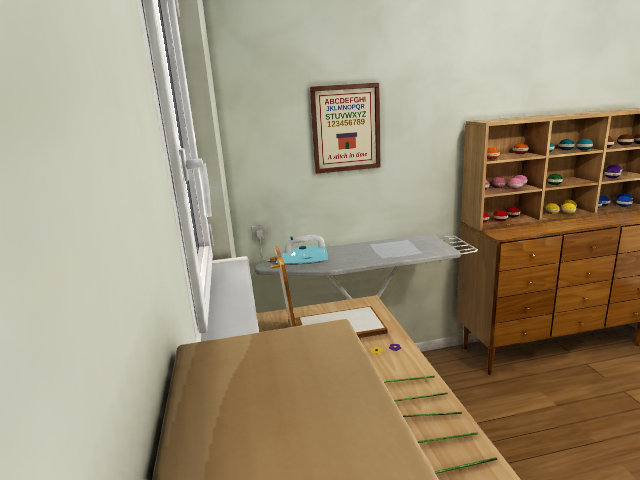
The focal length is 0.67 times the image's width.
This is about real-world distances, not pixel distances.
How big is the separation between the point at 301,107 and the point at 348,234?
0.797m

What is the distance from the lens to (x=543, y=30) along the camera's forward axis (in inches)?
99.19

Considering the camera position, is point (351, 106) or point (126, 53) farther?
point (351, 106)

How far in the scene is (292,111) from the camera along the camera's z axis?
236.6cm

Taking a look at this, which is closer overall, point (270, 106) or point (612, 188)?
point (270, 106)

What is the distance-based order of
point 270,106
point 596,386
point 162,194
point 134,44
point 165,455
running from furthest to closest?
point 596,386
point 270,106
point 162,194
point 134,44
point 165,455

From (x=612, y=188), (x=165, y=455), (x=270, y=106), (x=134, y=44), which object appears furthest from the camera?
(x=612, y=188)

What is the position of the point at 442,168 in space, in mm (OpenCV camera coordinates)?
(750, -438, 2651)

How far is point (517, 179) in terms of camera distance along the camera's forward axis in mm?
2572

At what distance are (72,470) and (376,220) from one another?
8.537 feet

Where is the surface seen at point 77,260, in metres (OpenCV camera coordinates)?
(-0.067, 0.006, 0.119)

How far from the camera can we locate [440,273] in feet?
9.437

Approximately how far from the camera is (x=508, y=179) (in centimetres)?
273.8

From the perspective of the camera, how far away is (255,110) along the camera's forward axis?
2325mm

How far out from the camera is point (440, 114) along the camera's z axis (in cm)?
254.4

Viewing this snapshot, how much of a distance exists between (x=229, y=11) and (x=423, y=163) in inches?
53.19

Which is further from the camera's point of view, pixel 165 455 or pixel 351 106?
pixel 351 106

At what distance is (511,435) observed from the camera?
226.0 cm

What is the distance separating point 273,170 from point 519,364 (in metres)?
2.008

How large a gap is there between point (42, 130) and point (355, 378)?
15.8 cm

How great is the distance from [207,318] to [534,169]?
7.502 ft

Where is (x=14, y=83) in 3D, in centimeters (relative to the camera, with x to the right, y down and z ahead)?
(-6.8, -3.5, 9.6)

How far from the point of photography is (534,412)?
2406 millimetres
